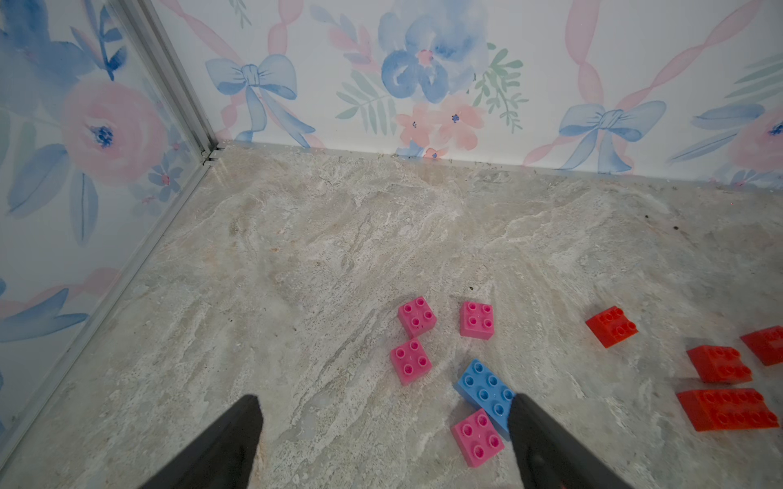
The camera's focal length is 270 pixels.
### Would pulling the blue brick seen at (479,386) toward the long red block seen at (711,355) mean dragging it to the left in the image?
No

### If a tool sits on the right side of the long red block seen at (711,355) in the camera's view and pushes it sideways, will the long red block seen at (711,355) move away from the gripper?
No

